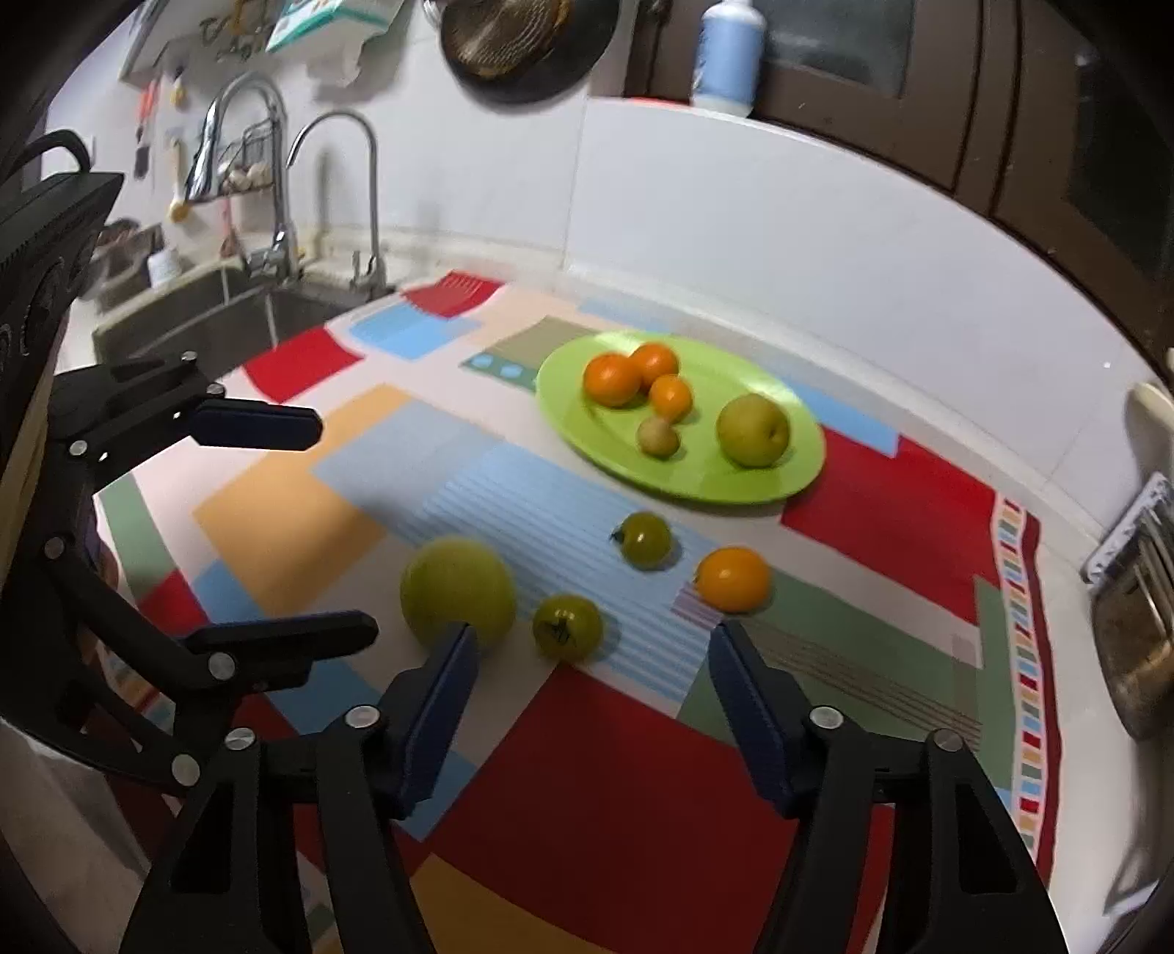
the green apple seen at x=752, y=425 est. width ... 1.9 in.
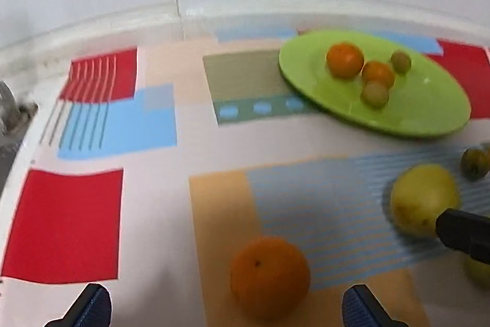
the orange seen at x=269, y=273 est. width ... 1.6 in.
